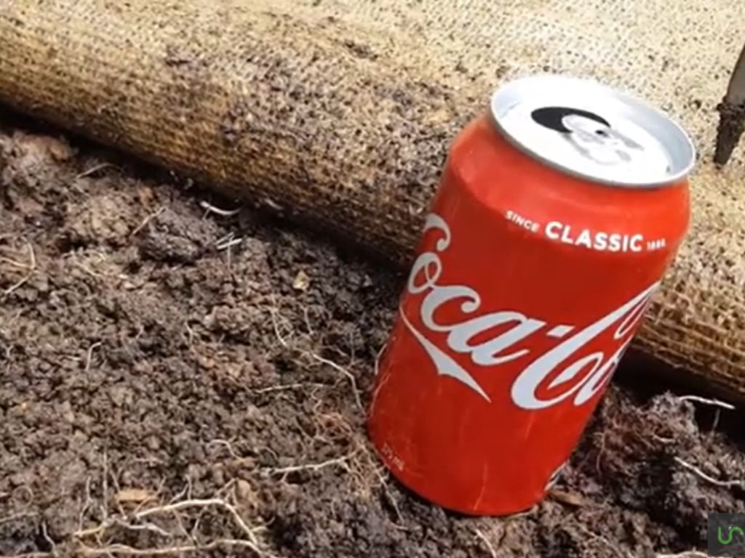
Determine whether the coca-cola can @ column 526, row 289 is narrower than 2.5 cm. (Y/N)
N
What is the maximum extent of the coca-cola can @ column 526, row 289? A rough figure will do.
around 12 cm
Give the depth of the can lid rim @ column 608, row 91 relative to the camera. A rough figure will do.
around 47 cm
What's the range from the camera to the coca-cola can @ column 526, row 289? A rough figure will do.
around 44 cm
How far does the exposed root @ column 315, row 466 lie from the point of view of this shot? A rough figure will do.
around 50 cm
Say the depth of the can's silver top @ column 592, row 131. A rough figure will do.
around 45 cm
